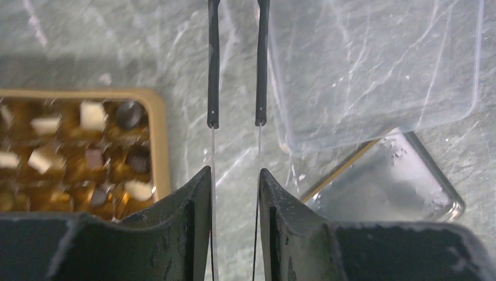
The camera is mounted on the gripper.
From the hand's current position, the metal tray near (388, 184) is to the right.
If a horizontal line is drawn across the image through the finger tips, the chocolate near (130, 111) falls above it.
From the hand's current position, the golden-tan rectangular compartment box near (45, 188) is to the left.
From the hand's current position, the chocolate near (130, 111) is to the left.
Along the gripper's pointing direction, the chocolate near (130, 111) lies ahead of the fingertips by 0.10 m.
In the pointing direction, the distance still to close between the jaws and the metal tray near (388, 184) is 0.09 m.
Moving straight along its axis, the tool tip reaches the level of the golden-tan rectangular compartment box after 0.04 m.
